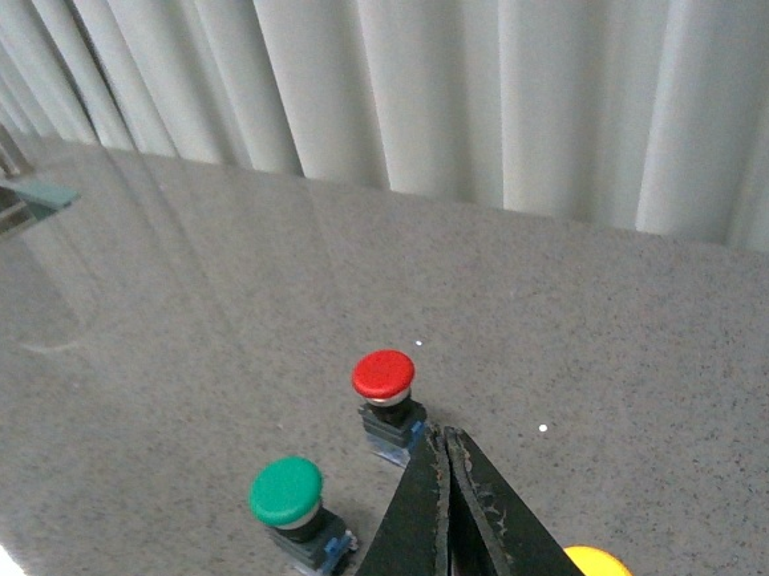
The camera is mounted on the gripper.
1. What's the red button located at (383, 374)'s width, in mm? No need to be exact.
About 37mm
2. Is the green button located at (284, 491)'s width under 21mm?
No
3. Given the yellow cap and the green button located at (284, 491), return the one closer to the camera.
The yellow cap
